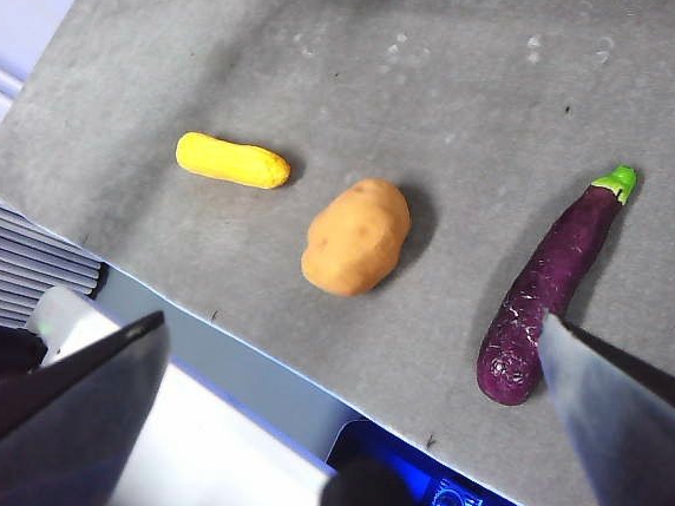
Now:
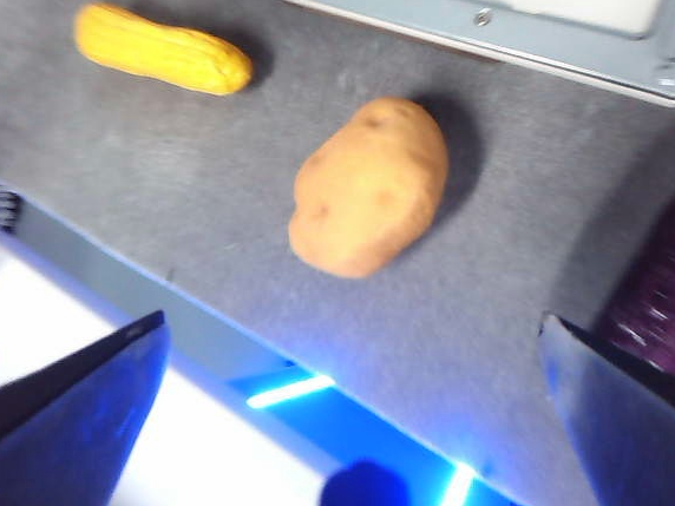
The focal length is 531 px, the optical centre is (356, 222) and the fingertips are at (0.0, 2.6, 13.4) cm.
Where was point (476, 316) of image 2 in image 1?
[427, 328]
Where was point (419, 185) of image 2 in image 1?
[386, 226]
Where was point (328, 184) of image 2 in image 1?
[328, 225]
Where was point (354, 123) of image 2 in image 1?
[349, 191]
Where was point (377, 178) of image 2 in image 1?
[358, 219]
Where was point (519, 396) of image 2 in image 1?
[454, 384]
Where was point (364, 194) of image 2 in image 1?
[350, 229]
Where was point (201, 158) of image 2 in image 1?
[248, 232]
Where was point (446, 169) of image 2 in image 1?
[408, 224]
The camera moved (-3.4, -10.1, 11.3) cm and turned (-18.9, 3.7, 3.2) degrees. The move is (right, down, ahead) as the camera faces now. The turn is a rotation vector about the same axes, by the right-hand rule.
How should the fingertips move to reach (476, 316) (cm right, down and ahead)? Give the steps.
Match in image 1: (427, 328)
Lens distortion: small
Without the rotation = (427, 328) rotated by (18.9, -3.7, -3.2) degrees = (392, 148)
Shift in y = 148 - 316 = -168 px
Pixels from centre = 148 - 222 = -74 px
Depth = (focal length × move down - pixels from centre × move ahead) / shift = (531 × (-10.1) - (-74) × 11.3) / (-168) = (-5363.1 - (-836.2)) / (-168) = -4526.9 / (-168) = 26.9 cm
Right of the camera = (x - centre x) × depth / focal length = (476 - 356) × 26.9 / 531 = 6.1 cm
Down from the camera = (y - centre y) × depth / focal length = (316 - 222) × 26.9 / 531 = 4.8 cm
Offset = (right, down, depth) - fingertips = (6.1, 4.8, 26.9) - (0.0, 2.6, 13.4) = (6.1, 2.2, 13.5) cm
Is that point where the fingertips would close? no
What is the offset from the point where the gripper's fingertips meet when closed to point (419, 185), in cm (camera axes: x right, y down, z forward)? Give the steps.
Match in image 1: (386, 226)
Lens distortion: small
Without the rotation = (386, 226) rotated by (18.9, -3.7, -3.2) degrees = (347, 44)
Shift in y = 44 - 185 = -141 px
Pixels from centre = 44 - 222 = -178 px
Depth = (focal length × move down - pixels from centre × move ahead) / shift = (531 × (-10.1) - (-178) × 11.3) / (-141) = (-5363.1 - (-2011.4)) / (-141) = -3351.7 / (-141) = 23.8 cm
Right of the camera = (x - centre x) × depth / focal length = (419 - 356) × 23.8 / 531 = 2.8 cm
Down from the camera = (y - centre y) × depth / focal length = (185 - 222) × 23.8 / 531 = -1.7 cm
Offset = (right, down, depth) - fingertips = (2.8, -1.7, 23.8) - (0.0, 2.6, 13.4) = (2.8, -4.3, 10.4) cm
Is that point where the fingertips would close? no
